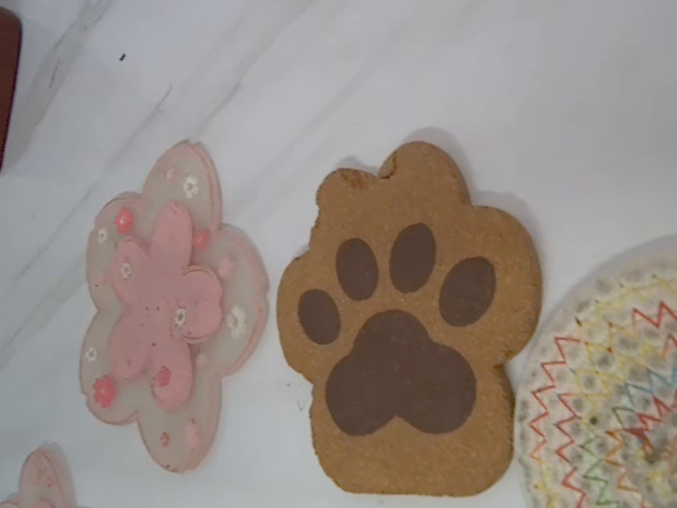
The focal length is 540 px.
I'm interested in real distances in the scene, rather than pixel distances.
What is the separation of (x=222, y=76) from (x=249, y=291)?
0.104 meters

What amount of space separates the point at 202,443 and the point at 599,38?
241 millimetres

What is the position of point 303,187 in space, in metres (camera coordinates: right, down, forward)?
(-0.013, -0.027, 0.248)

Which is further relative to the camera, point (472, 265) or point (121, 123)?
point (121, 123)

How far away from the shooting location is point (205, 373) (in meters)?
0.280

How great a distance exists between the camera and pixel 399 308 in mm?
201

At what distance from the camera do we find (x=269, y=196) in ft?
0.861

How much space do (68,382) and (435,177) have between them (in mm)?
285

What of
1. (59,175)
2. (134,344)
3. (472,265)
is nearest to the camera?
(472,265)

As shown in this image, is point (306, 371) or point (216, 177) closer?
point (306, 371)

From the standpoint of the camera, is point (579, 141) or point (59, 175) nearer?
point (579, 141)

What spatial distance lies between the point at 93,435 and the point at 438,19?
293 millimetres

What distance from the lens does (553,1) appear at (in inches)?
6.90

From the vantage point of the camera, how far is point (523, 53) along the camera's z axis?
0.593ft

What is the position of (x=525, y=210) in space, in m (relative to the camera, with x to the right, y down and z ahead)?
(0.063, -0.014, 0.175)

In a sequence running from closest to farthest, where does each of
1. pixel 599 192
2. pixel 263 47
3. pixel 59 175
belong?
pixel 599 192 < pixel 263 47 < pixel 59 175

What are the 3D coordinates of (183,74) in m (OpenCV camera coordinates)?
(-0.077, -0.087, 0.315)

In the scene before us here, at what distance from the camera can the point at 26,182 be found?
0.430 meters

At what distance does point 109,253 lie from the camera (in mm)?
347

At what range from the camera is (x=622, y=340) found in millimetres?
145

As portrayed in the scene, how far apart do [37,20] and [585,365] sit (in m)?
0.434

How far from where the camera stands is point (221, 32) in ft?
0.967

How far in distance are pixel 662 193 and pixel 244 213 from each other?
0.187 meters
